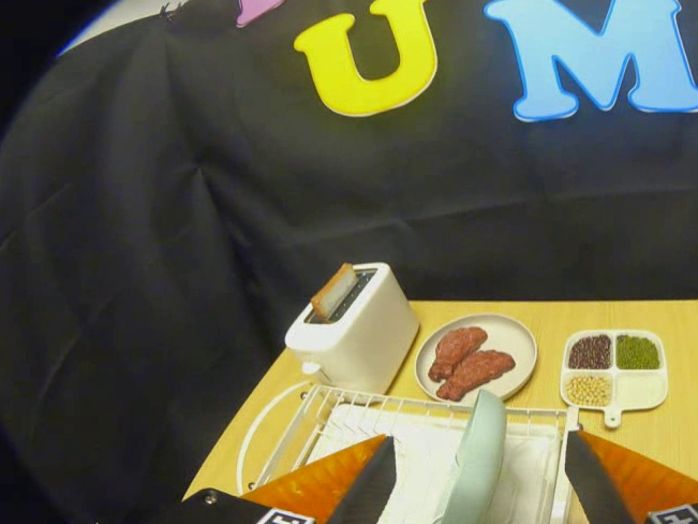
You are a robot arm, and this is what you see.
Input: Guess how far the dish rack at <294, 426> is from the lens. (in m) Roughly is fine.
Output: 0.47
Input: Estimate depth: the point at <224, 270>. (in m) Roughly is fine.
Output: 0.98
Input: Which is at less depth: the point at <401, 444> or the point at <420, 45>?
Output: point at <401, 444>
Input: How far is the point at <264, 171> from me, looking through this camera? (in m) Roughly is fine.
Output: 0.83
Input: Kindly provide the distance between the point at <401, 444> and the dish rack at <294, 426>. (in m) Roughly is fine.
Output: 0.16
Input: Where along the depth axis is the point at <471, 378>, counting from the camera? (in m) Roughly is fine.
Output: 0.48
Input: Distance between the point at <224, 270> and the point at <402, 83> please
(in m) Roughly is fine.
Output: 0.71
Input: Which object has the greater depth, the point at <350, 439> or the point at <402, 83>?
Output: point at <402, 83>
